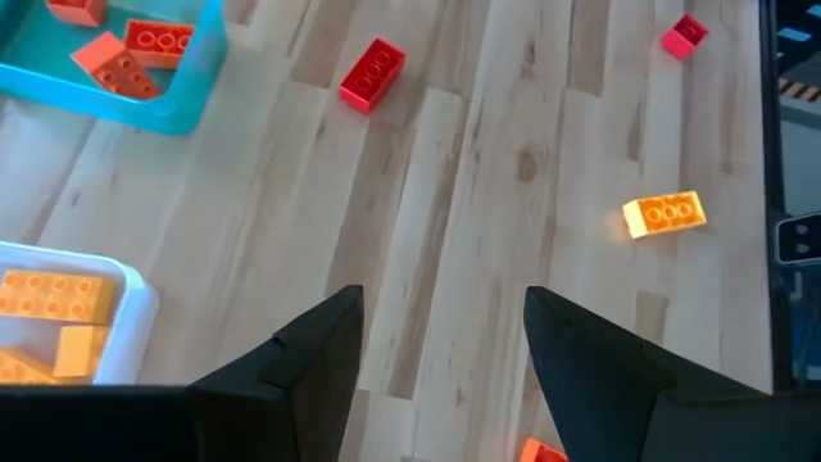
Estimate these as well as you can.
Operator: Is 'go left' good advice for getting the gripper to the orange brick at [104, 58], judging by the camera view?
A) no
B) yes
Robot: B
Operator: Suppose the orange brick at [104, 58] and the small yellow studded plastic brick at [671, 212] swapped positions. From the camera's view, which side of the small yellow studded plastic brick at [671, 212] would the orange brick at [104, 58] sit on, right or left?
A) right
B) left
Robot: A
